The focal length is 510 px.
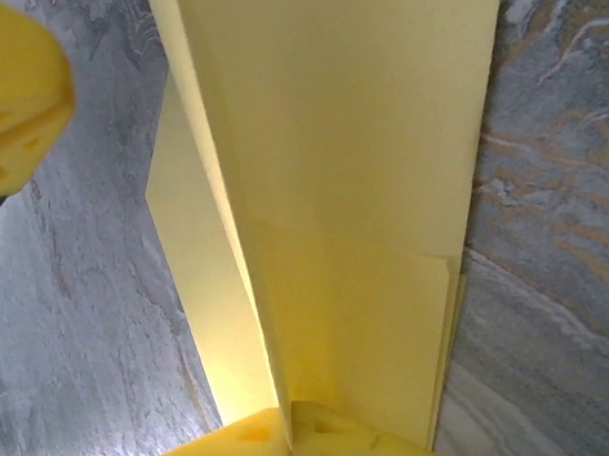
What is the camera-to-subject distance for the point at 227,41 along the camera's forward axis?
11.3cm

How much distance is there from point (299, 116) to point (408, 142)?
0.02 metres

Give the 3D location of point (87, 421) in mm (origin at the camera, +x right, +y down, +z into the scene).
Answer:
(-76, 68, 170)

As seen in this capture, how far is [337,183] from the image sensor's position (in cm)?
9.4

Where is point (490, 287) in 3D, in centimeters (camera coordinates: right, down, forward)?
(2.8, 0.9, 7.7)

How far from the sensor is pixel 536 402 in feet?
0.23

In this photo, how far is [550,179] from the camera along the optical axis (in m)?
0.07

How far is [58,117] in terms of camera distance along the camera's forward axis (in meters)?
0.10

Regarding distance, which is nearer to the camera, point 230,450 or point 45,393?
point 230,450

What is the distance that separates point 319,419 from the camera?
8.3cm

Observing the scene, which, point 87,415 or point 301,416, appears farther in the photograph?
point 87,415

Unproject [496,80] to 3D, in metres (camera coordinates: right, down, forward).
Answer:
(0.029, -0.023, 0.078)

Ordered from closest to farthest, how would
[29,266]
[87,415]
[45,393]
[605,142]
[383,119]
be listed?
[605,142] < [383,119] < [87,415] < [45,393] < [29,266]

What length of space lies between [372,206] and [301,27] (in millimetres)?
38

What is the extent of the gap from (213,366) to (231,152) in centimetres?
5.2

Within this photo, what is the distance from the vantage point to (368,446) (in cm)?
7.4

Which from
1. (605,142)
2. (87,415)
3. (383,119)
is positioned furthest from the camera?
(87,415)

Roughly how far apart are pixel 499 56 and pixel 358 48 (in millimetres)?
24

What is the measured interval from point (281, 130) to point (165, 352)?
0.240 feet

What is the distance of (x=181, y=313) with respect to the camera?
0.438 feet

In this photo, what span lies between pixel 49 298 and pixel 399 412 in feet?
0.55

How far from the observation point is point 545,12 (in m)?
0.07
